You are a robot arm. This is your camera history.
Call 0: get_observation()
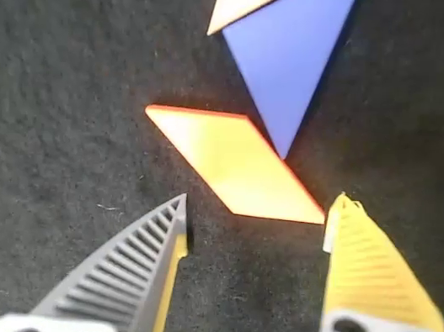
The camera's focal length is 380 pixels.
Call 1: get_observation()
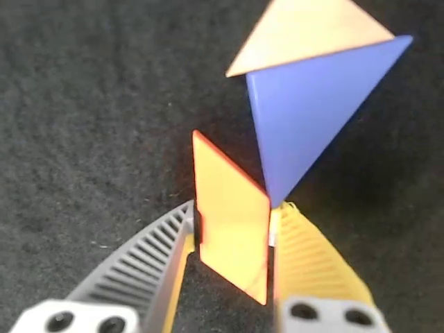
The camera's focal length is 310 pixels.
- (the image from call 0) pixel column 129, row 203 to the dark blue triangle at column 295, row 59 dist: 3 inches
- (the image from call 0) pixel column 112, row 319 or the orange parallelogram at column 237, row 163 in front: Pixel column 112, row 319
